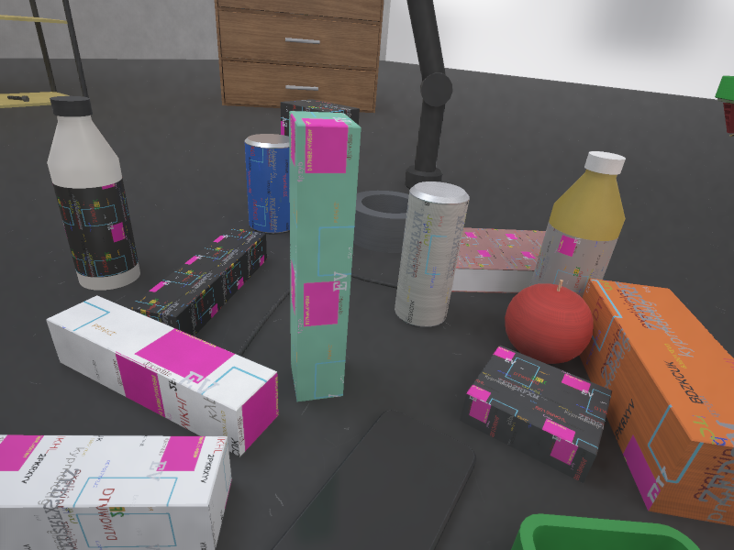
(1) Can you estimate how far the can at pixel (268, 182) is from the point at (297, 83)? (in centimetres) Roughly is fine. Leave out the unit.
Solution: 109
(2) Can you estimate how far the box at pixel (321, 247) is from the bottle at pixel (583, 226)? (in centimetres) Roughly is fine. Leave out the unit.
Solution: 25
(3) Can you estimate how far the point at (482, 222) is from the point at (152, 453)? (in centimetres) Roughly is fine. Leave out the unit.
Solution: 58
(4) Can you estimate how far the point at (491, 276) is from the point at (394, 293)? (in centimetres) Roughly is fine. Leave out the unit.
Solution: 11
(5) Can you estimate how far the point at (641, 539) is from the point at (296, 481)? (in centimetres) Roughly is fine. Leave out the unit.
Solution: 20
